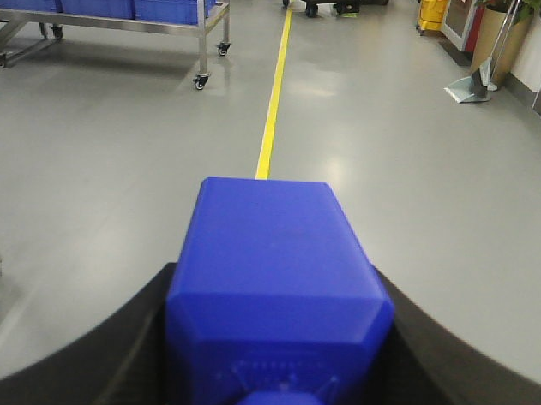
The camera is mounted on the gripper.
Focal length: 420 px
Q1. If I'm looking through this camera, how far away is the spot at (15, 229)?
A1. 64.1 inches.

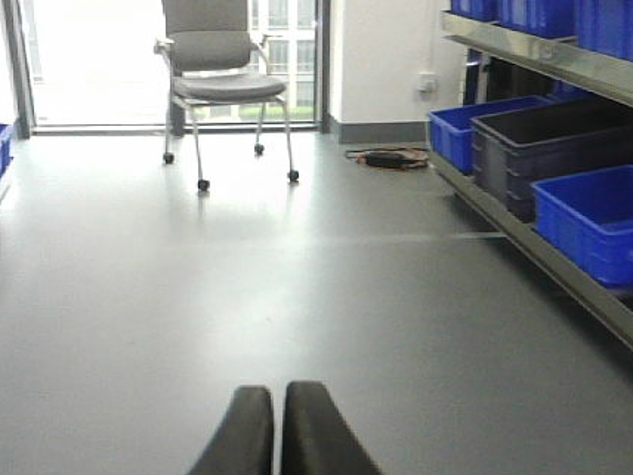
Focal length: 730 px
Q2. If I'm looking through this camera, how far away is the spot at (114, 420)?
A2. 62.3 inches.

